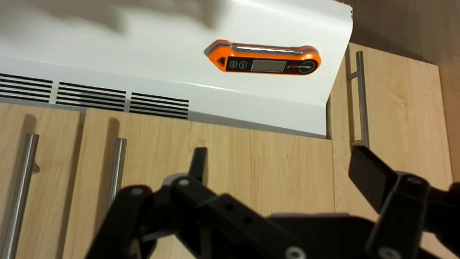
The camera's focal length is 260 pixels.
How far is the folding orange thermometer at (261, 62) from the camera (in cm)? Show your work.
Actual span ≈ 3.6 cm
Edge pixels: (261, 72), (263, 45)
Span in the image = √((263 − 261)² + (72 − 45)²) = 27 px
Distance from the camera = focal length × actual span / span in the image = 260 × 3.6 / 27 = 34.7 cm
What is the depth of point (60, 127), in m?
0.33
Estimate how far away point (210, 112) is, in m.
0.41
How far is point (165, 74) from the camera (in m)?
0.39
